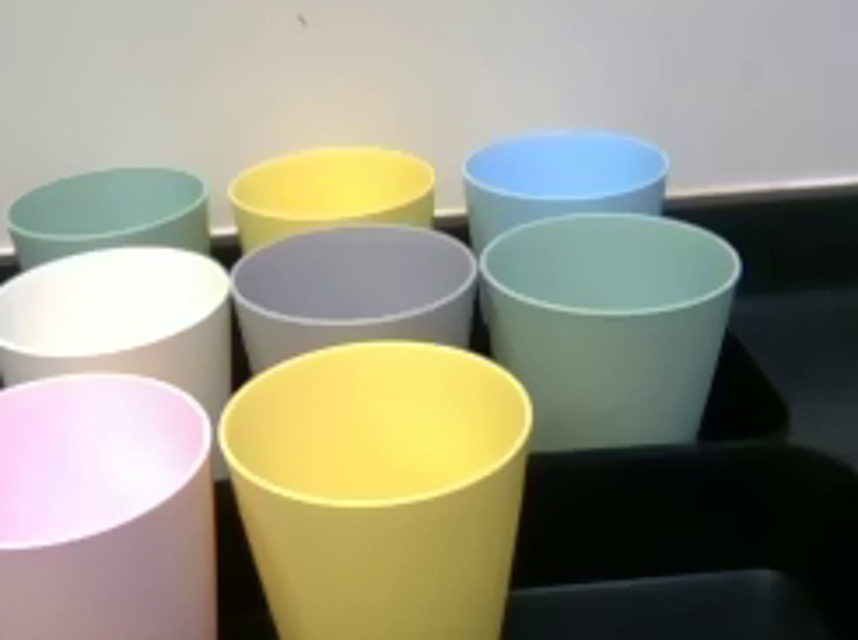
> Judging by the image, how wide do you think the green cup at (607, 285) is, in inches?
Best guess: 2.6 in.
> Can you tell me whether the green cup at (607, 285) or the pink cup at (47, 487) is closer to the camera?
Going with the pink cup.
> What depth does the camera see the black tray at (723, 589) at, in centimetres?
33.8 cm from the camera.
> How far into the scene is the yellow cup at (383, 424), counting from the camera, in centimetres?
Its depth is about 30.4 cm.
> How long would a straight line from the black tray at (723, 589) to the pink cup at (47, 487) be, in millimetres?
About 197 mm apart.
